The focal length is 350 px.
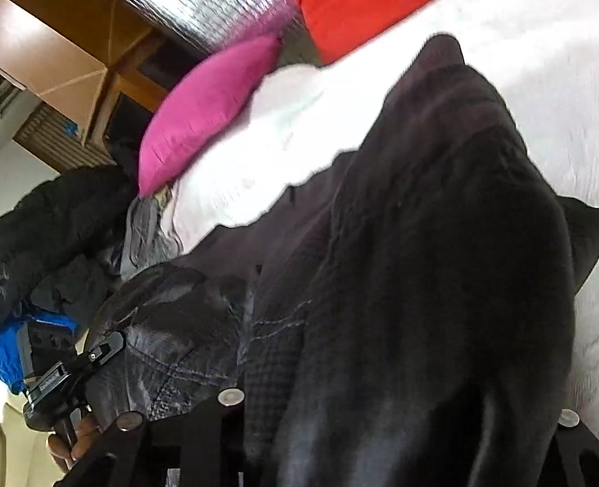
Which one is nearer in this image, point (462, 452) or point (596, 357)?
point (462, 452)

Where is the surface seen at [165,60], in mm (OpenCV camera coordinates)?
(-430, -556, 909)

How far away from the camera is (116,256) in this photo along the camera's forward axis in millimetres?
811

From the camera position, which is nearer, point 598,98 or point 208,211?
point 598,98

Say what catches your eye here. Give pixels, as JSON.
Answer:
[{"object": "garment", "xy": [421, 264]}]

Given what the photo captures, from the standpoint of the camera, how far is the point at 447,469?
2.28 inches

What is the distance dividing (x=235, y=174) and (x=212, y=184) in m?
0.076

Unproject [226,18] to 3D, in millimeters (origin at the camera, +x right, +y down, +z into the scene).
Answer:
(-225, -622, 809)

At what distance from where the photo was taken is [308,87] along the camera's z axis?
1.813 feet

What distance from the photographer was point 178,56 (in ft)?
3.049

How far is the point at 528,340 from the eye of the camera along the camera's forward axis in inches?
2.37

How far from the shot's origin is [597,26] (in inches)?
6.27

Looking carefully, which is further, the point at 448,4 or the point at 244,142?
the point at 244,142

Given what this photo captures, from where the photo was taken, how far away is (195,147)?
648 millimetres

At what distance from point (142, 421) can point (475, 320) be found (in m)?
0.088

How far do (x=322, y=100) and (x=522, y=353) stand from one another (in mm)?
510

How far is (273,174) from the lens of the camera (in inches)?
20.48

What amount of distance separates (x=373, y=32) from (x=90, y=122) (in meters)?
0.947
